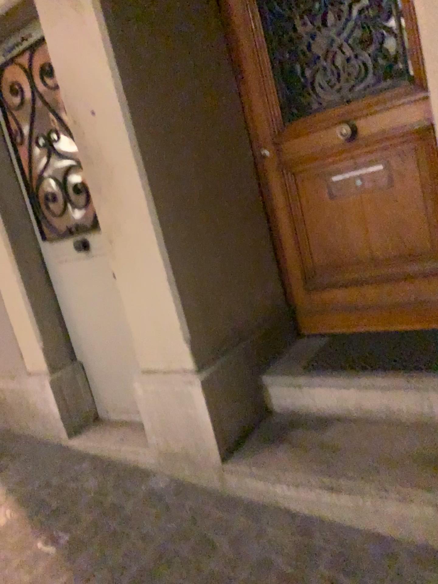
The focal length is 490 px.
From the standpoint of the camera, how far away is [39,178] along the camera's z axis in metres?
2.20

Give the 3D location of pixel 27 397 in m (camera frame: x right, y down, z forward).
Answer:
(-0.97, 0.57, 2.49)

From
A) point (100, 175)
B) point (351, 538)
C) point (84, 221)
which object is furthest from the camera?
point (84, 221)

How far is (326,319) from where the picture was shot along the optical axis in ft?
7.66

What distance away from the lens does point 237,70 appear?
222 centimetres

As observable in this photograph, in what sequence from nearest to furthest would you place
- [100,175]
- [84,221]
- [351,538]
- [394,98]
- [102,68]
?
1. [351,538]
2. [102,68]
3. [100,175]
4. [394,98]
5. [84,221]

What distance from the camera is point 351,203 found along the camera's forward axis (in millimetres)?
2123

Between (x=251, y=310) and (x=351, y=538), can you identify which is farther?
(x=251, y=310)

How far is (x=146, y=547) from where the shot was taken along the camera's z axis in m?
1.68

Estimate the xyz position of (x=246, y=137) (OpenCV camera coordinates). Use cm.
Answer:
(13, -69, 227)

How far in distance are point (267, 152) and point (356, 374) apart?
3.52 feet

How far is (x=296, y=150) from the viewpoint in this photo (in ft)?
7.23

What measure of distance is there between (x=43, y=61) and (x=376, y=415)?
1927 mm

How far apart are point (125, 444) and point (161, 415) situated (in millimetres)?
433

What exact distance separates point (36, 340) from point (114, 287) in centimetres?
54

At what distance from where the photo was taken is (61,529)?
1.84 metres

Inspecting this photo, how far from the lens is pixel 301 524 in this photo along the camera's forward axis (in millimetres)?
1633

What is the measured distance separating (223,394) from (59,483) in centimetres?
89

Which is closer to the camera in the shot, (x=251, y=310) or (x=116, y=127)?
(x=116, y=127)

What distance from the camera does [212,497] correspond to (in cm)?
186

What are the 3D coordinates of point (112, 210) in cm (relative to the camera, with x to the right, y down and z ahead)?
(-39, -28, 180)

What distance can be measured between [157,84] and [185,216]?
19.1 inches

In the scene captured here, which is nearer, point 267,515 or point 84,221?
point 267,515
